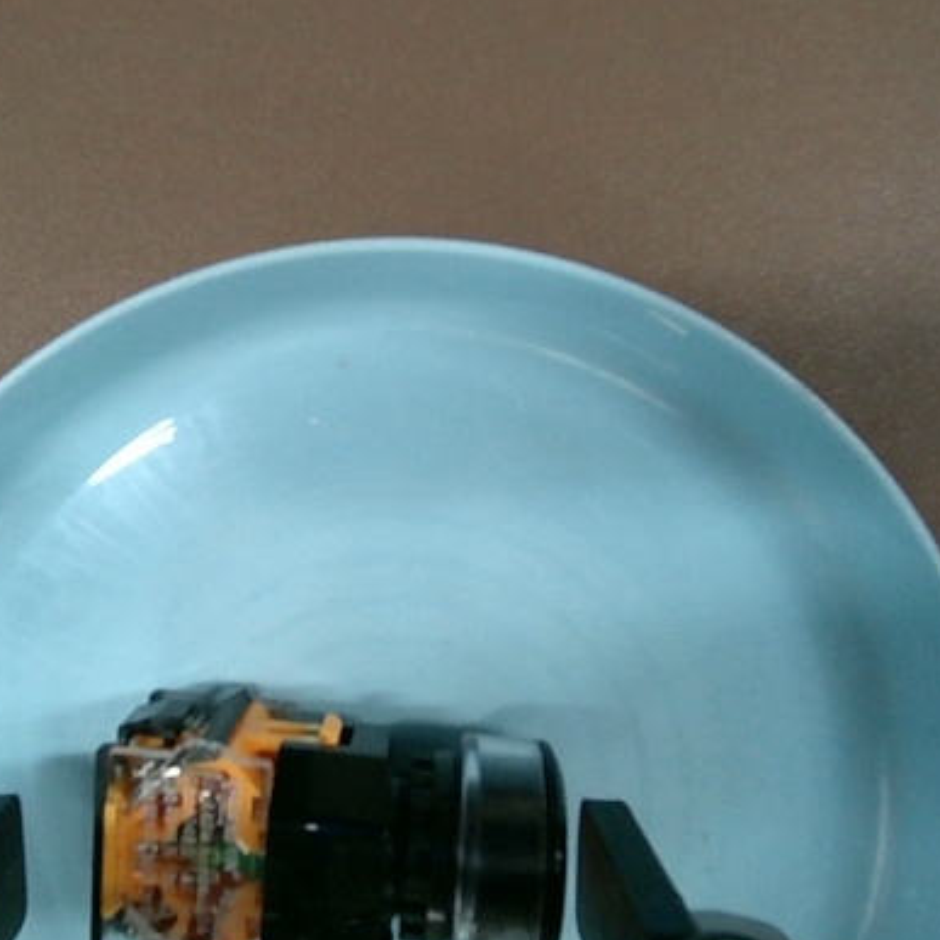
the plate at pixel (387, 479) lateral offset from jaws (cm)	right 1.5
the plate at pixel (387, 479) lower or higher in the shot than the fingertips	higher
